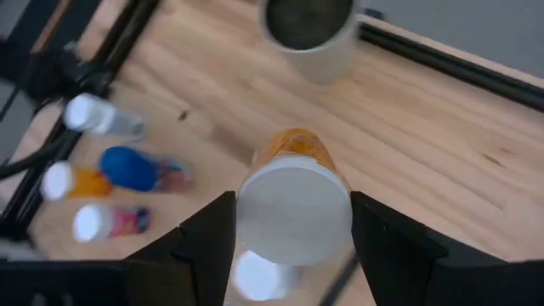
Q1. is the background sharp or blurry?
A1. pretty blurry

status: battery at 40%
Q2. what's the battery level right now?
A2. the battery is at 40%.

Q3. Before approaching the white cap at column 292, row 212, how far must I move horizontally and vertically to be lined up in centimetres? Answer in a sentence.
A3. Lining up the fingers on the white cap at column 292, row 212 means moving them 0.1 cm left and 0.3 cm down.

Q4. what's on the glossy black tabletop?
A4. the tabletop isn't black, it's light wood, and there are several small bottles on it.

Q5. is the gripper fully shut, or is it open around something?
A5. open around a bottle

